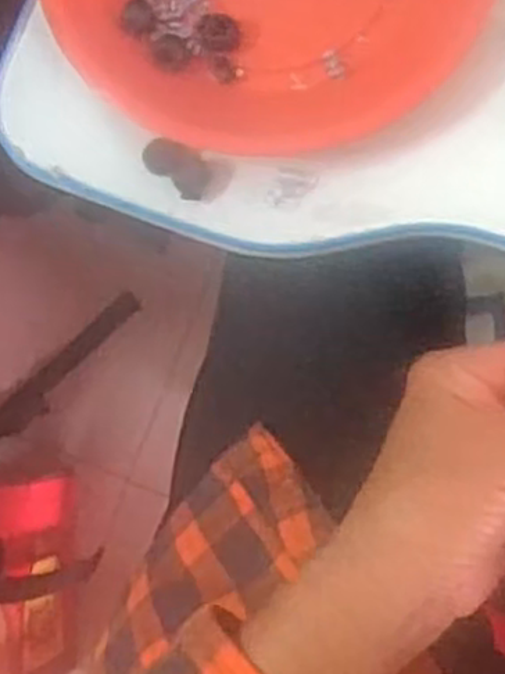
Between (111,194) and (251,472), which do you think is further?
(251,472)

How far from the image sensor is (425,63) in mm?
401

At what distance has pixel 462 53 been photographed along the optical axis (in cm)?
39.6

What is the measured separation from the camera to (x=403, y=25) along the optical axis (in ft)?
1.325

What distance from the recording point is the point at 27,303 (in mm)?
1085

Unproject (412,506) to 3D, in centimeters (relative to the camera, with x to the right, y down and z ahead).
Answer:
(5.4, 5.7, 31.6)

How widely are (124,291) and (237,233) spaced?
2.250ft

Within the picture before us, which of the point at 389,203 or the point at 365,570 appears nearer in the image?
the point at 365,570

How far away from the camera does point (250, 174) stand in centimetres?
40.7

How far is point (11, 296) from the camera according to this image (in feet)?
3.551

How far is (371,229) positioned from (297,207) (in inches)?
1.31

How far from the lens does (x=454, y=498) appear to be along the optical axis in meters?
0.312

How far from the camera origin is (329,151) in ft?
1.330

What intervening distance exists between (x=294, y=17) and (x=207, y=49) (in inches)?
1.62

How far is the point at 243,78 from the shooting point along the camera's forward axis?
409 mm

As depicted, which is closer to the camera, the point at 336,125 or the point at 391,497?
the point at 391,497

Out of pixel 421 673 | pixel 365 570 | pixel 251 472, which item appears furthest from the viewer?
pixel 251 472

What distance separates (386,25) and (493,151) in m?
0.074

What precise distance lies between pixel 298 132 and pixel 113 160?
0.264 ft

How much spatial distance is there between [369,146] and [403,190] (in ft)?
0.082

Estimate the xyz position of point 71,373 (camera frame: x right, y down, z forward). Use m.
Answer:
(-0.202, 0.040, 1.086)

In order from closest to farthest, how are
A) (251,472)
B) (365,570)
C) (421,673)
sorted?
(365,570) < (421,673) < (251,472)

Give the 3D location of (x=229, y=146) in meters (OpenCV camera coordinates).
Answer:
(-0.010, -0.083, 0.408)
